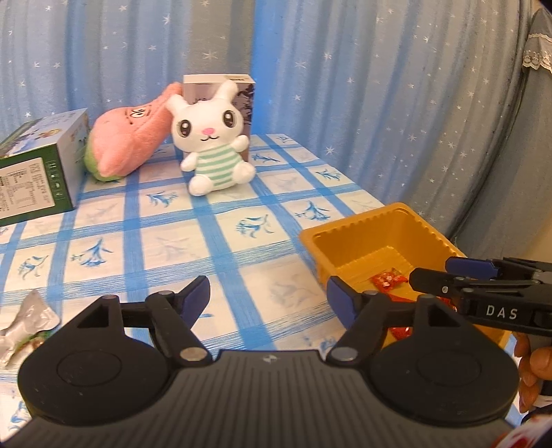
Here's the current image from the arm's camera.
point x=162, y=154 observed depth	54.9 cm
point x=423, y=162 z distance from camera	94.2 cm
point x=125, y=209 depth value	37.6 cm
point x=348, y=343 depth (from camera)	6.4 cm
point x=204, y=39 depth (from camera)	48.7 cm
